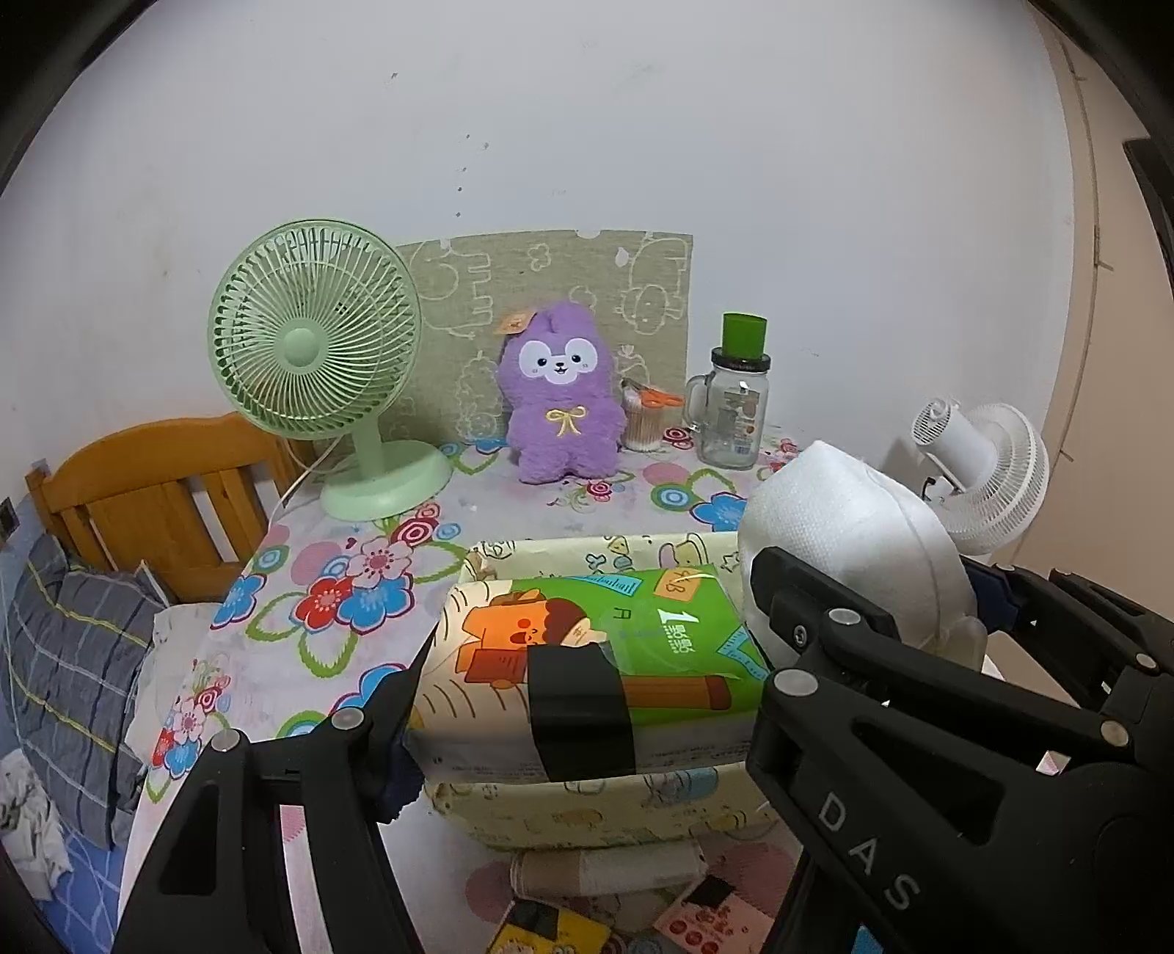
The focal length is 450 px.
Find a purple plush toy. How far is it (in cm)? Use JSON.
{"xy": [556, 365], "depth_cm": 48.7}
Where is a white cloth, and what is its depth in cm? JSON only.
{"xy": [837, 514], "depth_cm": 10.8}
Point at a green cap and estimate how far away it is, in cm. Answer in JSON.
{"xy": [743, 332], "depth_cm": 45.3}
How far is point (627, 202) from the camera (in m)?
0.471
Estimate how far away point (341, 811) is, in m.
0.048
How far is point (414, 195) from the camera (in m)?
0.425
